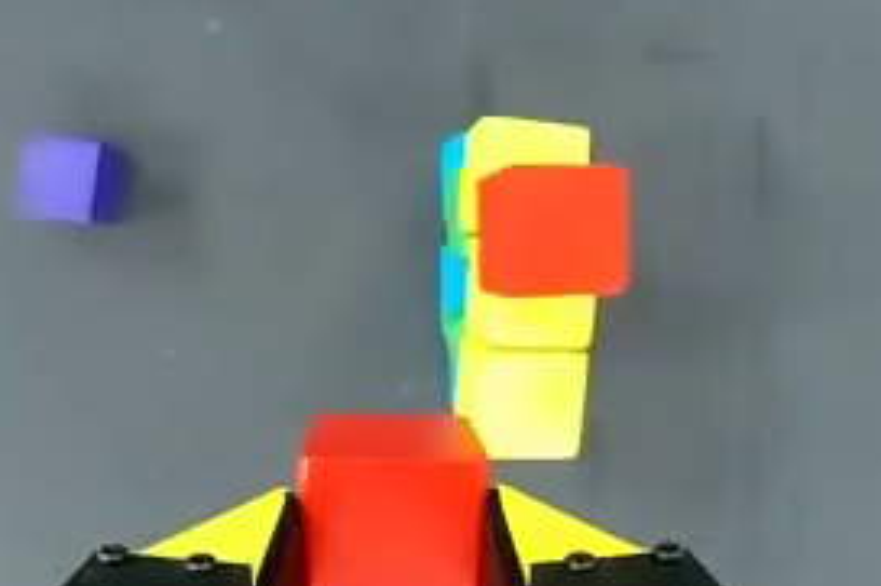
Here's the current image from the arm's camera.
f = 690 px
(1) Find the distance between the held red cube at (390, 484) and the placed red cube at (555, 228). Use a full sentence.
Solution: As the crow flies, the held red cube at (390, 484) to the placed red cube at (555, 228) is 7.4cm.
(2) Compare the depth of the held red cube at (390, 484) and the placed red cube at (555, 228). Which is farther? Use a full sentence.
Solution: Of the pair the held red cube at (390, 484) and the placed red cube at (555, 228), the one farther out is the placed red cube.
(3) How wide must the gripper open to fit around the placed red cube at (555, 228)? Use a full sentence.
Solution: From the image, the width of the placed red cube at (555, 228) is estimated at 3.6cm.
